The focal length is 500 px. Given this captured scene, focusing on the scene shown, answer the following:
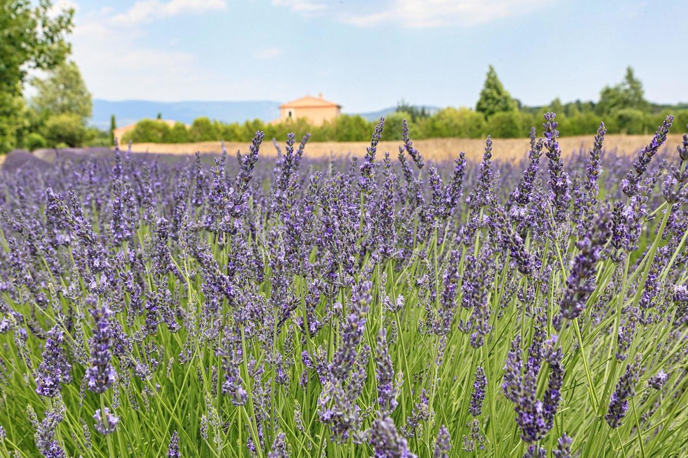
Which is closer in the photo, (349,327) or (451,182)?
(349,327)

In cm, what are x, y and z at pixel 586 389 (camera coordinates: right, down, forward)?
(118, 78, 243)

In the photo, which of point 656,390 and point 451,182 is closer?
point 656,390

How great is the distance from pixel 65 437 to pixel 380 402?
1.69 metres

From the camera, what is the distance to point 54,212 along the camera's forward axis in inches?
105

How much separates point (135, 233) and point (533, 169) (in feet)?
8.51

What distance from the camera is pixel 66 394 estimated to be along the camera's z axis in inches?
93.1

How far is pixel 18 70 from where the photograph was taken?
15201mm

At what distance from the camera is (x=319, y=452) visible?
1426 mm

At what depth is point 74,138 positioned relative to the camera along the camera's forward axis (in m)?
44.1

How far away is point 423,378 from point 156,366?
109cm

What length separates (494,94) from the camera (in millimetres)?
41589

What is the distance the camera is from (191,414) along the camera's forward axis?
1936mm

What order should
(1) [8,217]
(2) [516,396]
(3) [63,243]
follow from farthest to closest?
(1) [8,217] > (3) [63,243] > (2) [516,396]

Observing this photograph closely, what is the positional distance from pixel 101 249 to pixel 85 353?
46 cm

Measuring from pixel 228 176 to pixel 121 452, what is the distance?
3323 millimetres

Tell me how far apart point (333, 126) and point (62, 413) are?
2801cm

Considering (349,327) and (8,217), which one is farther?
(8,217)

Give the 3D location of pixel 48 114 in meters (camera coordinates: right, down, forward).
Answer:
(-26.58, -10.25, 44.17)

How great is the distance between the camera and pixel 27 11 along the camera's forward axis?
1466 centimetres

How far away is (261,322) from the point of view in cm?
168

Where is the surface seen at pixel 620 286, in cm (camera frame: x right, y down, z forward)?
(112, 23, 204)

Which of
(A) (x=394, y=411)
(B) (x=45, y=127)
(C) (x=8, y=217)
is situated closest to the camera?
(A) (x=394, y=411)
